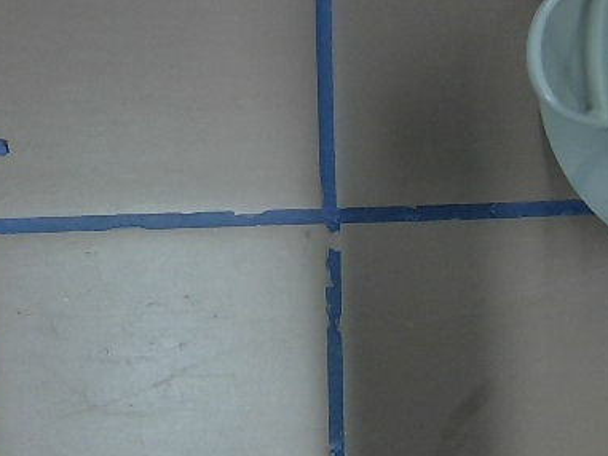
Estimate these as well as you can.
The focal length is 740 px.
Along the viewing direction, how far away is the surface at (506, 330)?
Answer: roughly 19.1 in
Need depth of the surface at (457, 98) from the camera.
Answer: roughly 18.4 in
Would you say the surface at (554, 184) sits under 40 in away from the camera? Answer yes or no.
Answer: yes
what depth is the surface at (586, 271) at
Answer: roughly 18.9 in
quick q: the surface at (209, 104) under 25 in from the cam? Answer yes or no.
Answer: yes
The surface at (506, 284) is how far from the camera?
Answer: roughly 19.0 in
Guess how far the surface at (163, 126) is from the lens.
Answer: roughly 18.5 in
